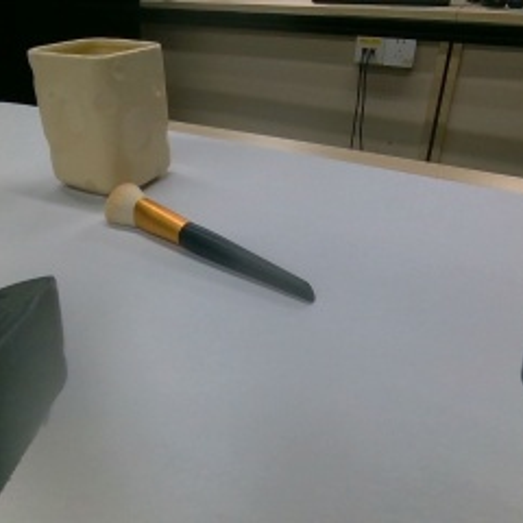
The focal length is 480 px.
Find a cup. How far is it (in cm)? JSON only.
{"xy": [99, 75], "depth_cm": 32.7}
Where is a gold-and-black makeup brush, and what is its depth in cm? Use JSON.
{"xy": [134, 212], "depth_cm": 32.9}
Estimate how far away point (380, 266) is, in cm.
29.5
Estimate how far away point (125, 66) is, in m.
0.339
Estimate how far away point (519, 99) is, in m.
1.282
